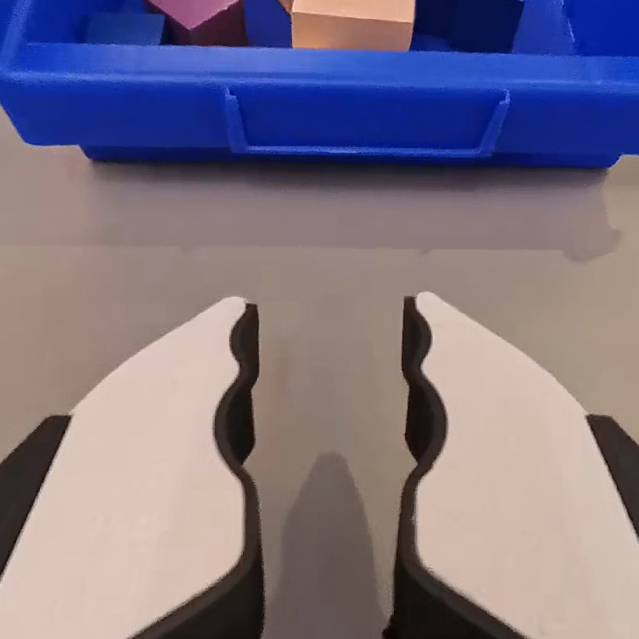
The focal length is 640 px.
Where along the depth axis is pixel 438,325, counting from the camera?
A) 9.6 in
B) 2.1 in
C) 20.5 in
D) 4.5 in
D
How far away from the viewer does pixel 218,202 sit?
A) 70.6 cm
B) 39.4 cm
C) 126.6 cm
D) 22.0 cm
D
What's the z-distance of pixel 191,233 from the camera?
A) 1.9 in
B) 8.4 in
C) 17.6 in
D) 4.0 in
B
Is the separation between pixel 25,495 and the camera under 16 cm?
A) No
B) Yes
B
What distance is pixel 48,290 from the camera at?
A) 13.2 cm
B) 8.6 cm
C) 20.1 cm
C
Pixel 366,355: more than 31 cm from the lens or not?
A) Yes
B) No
B
